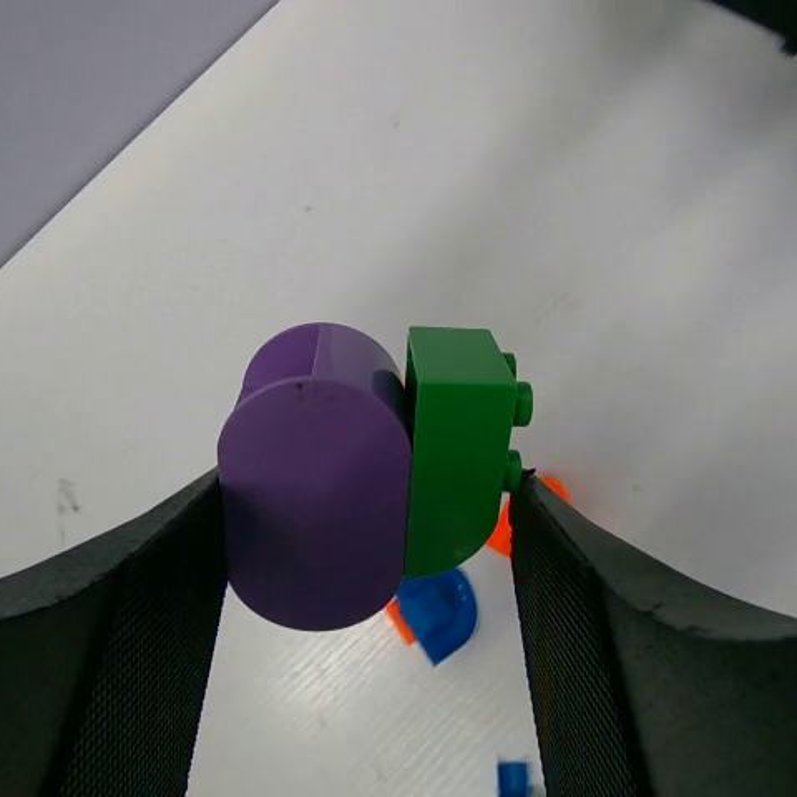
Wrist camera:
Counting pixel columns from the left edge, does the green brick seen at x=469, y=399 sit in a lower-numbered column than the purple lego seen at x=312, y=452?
No.
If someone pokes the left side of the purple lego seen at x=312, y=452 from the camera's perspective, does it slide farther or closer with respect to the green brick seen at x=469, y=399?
Closer.
